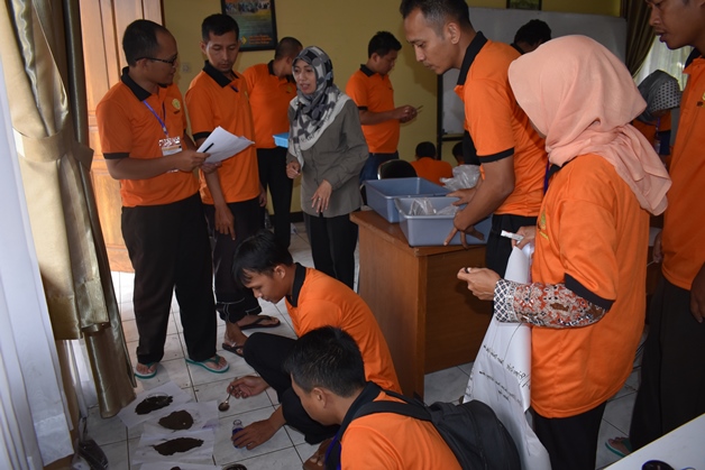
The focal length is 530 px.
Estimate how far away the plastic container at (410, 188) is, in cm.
272.0
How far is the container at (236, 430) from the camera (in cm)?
210.2
